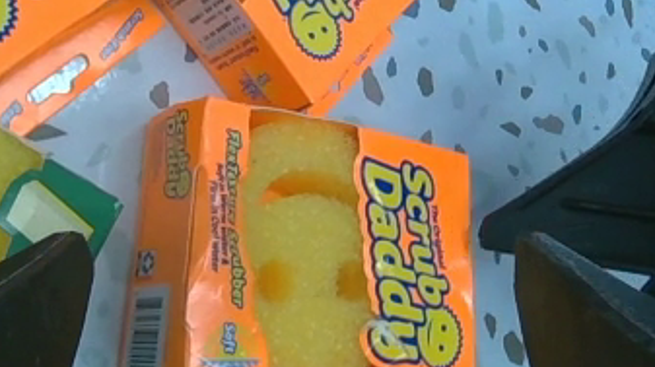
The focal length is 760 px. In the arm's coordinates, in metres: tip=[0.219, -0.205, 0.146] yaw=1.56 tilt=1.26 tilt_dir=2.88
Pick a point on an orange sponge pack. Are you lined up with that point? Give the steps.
Orange sponge pack: pixel (304, 261)
Spot straight below the gripper: (105, 292)
Offset right in the picture ≈ 0.073 m
Offset up in the picture ≈ 0.017 m
Picture right, in the arm's axes = (cos(yaw), sin(yaw)) = (cos(1.56), sin(1.56)) = (0.011, 1.000)
Picture up, in the arm's axes = (-sin(yaw), cos(yaw)) = (-1.000, 0.011)
Move = offset right × picture right + offset up × picture up = 0.073 × (0.011, 1.000) + 0.017 × (-1.000, 0.011) = (-0.016, 0.073) m
Goal = tip + move = (0.219, -0.205) + (-0.016, 0.073) = (0.203, -0.132) m
Distance to move = √((-0.016)² + 0.073²) = 0.075 m
Lined up (within 0.02 m)? 0.075 ≥ 0.02, so no
